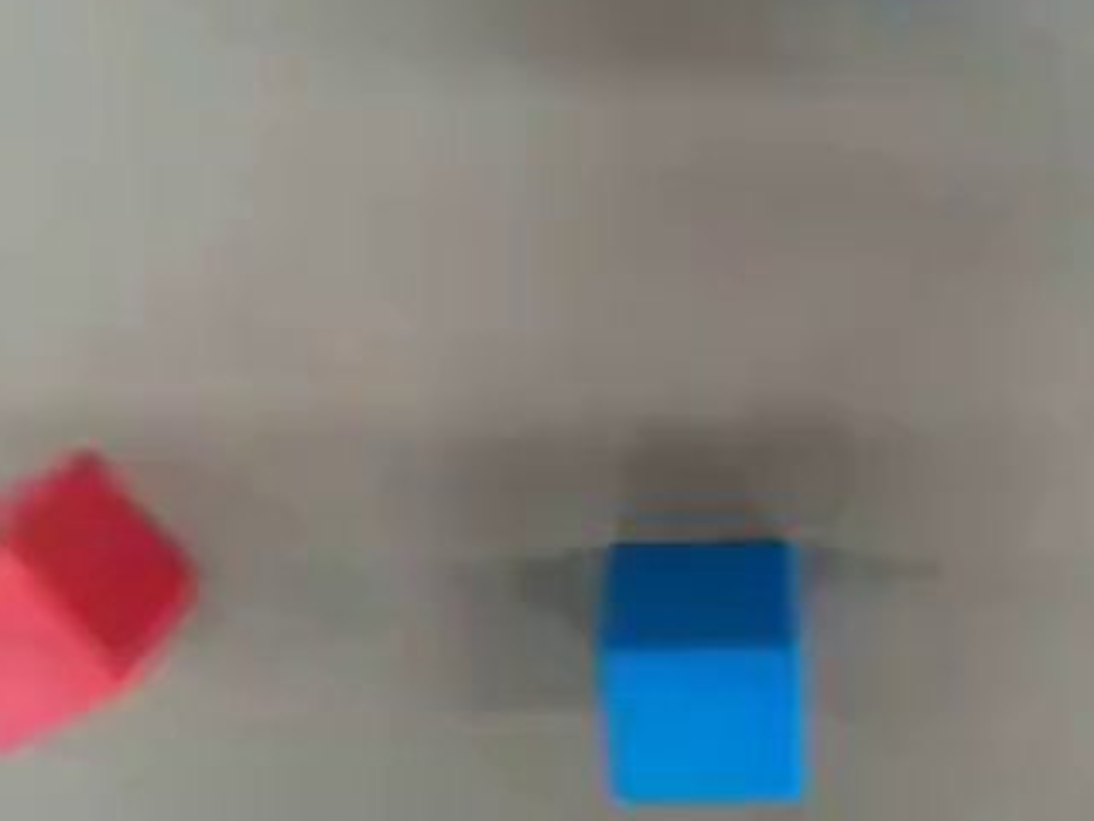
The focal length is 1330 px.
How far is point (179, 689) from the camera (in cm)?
27.9
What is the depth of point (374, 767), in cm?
28.8
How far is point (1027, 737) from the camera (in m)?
0.281
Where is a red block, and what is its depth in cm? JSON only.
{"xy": [42, 600], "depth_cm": 22.5}
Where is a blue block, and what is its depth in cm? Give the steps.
Pixel: (702, 685)
Edges: (700, 545), (700, 802)
Size in the image = 802 - 545 = 257 px
Physical size ≈ 4.8 cm
Distance = focal length · physical size / size in the image = 1330 · 4.8 / 257 = 24.8 cm
